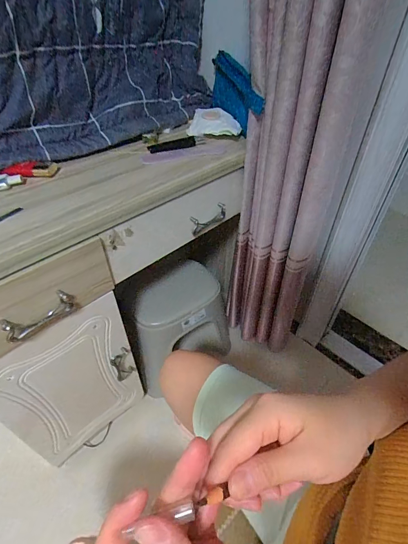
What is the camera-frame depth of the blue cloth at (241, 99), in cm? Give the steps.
Opposite edges: (212, 60), (263, 110)
Physical size across the line of sight ≈ 18.3 cm
Size in the image = √((263 - 212)² + (110 - 60)²) = 71 px
Focal length ≈ 310 px
Depth = focal length · physical size / size in the image = 310 · 18.3 / 71 = 79.9 cm
